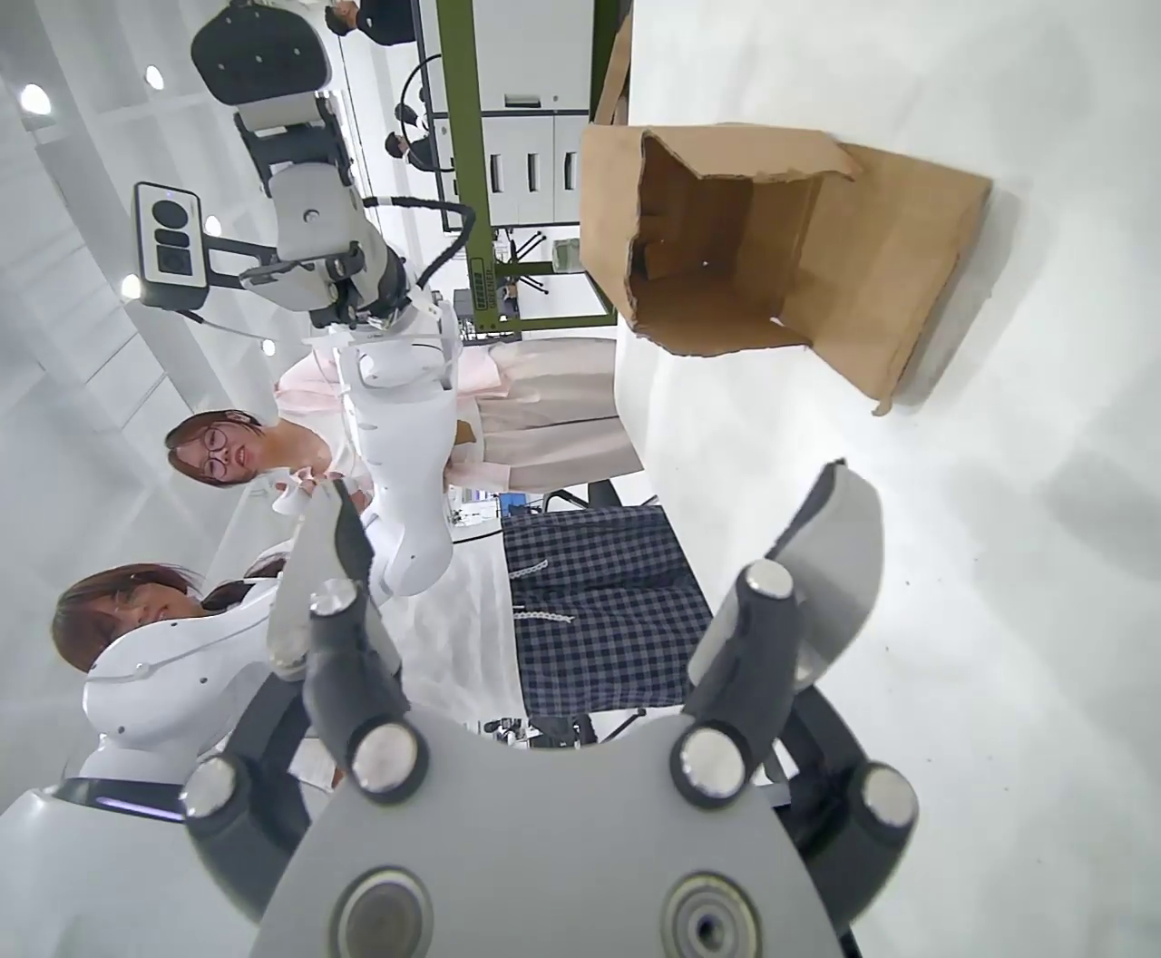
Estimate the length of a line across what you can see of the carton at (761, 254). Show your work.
Actual size: about 9.0 cm
Opposite edges: (733, 353), (797, 129)
Size in pixels = sqrt((797 - 733)^2 + (353 - 129)^2) = 233 px
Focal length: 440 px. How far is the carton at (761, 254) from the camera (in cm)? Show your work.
Depth = focal length * actual size / size in pixels = 440 * 9.0 / 233 = 17.0 cm
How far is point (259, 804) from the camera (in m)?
0.06
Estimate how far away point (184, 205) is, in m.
0.24
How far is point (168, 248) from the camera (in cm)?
23.6
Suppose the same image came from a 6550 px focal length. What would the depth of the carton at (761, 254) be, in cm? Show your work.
Depth = focal length * actual size / size in pixels = 6550 * 9.0 / 233 = 253.0 cm
